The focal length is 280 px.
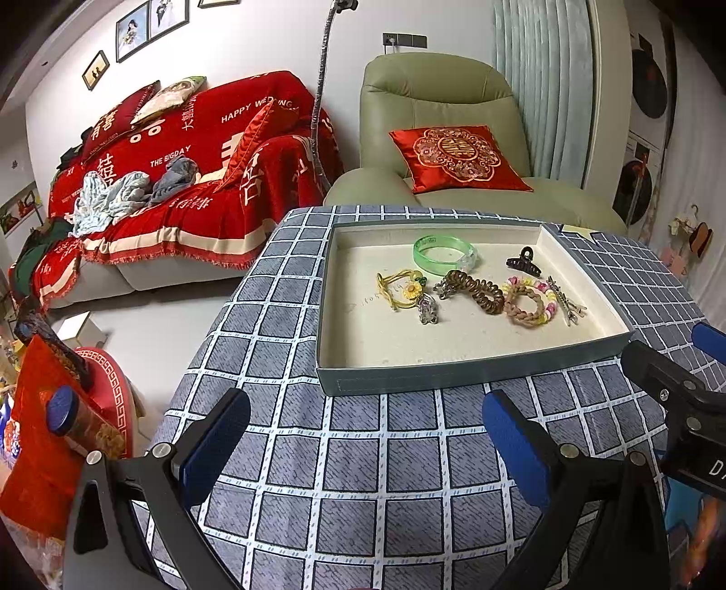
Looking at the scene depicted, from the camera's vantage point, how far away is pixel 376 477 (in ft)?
0.49

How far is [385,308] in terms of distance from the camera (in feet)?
0.84

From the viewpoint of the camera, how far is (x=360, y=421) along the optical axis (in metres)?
0.18

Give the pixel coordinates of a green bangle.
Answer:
[445,254]

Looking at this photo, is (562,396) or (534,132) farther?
(534,132)

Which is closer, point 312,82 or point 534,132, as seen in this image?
point 534,132

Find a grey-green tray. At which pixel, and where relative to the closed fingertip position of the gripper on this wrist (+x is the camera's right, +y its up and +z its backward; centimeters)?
(454,375), offset (6.0, -0.9, -5.1)

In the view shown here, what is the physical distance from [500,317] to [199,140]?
63.36 inches

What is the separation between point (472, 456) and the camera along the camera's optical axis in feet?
0.51

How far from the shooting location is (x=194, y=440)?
0.220 ft

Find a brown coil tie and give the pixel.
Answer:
(479, 291)

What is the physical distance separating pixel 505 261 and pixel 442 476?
26.0 centimetres

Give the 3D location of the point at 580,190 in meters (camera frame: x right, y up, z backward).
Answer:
(0.799, 0.447, -0.748)

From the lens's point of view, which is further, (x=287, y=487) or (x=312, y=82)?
(x=312, y=82)

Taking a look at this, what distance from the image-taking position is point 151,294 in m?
1.21

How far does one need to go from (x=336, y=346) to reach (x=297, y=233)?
0.22 metres

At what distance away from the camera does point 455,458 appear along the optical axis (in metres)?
0.16

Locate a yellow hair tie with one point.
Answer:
[399,288]

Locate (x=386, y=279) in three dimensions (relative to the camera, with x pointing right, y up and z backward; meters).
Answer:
(0.020, 0.031, -0.282)

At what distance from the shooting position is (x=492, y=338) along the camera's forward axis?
0.729 ft

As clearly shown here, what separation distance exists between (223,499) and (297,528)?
0.179 ft
